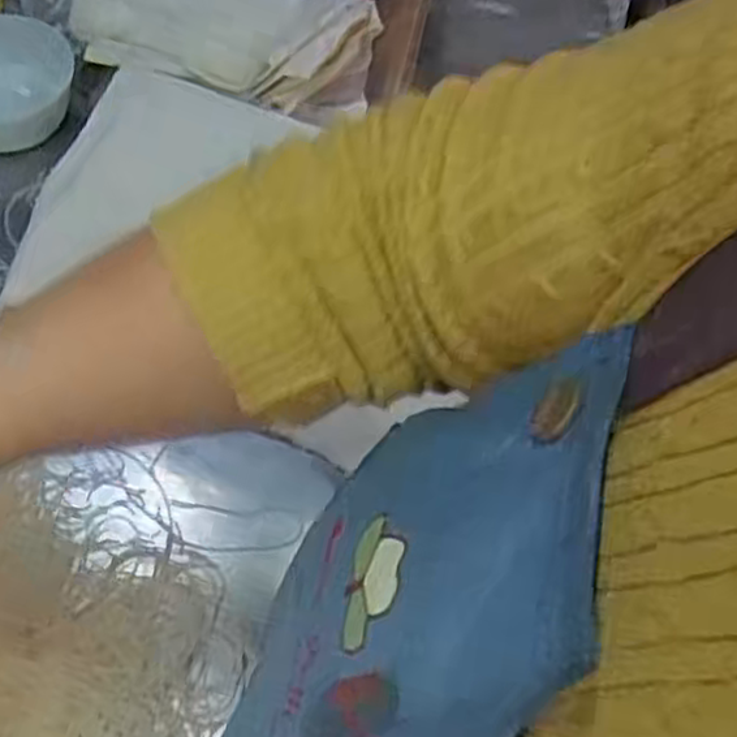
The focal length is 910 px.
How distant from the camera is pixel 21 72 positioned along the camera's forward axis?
2.302 feet

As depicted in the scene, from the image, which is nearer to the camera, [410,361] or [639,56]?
[639,56]

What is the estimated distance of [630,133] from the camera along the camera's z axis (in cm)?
23.4

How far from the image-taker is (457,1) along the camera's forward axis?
106.0 centimetres

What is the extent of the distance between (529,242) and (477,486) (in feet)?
0.232

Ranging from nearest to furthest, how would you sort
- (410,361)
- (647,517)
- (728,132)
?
(647,517) → (728,132) → (410,361)

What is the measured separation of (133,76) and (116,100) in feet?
0.080

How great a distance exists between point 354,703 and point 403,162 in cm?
16.9

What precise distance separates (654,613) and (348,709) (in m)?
0.089

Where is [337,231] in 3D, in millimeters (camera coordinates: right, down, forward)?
(-11, -46, 302)

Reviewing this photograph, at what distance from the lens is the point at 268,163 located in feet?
1.041

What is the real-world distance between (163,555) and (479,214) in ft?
1.189

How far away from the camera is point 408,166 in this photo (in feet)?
0.987

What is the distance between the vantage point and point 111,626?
20.53 inches

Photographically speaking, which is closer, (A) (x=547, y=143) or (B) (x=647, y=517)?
(B) (x=647, y=517)

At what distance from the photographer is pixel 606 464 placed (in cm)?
19.6

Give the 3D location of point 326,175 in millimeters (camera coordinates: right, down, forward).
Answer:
(-16, -66, 308)

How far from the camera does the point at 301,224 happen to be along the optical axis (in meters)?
0.303

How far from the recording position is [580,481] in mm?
197

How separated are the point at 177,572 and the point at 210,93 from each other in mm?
366

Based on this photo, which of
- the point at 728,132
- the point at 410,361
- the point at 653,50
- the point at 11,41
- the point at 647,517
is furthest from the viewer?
the point at 11,41

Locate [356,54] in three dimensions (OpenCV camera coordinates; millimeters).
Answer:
(-13, -256, 737)

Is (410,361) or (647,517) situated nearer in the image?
(647,517)
